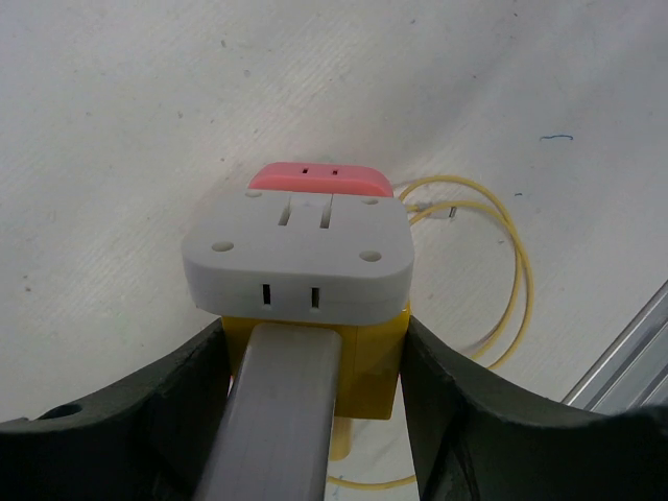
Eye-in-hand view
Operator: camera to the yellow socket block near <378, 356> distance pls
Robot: 13.1 cm.
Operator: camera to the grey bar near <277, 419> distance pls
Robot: 9.4 cm.
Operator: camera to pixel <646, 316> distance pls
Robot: 28.1 cm.
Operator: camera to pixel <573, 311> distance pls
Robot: 27.1 cm.
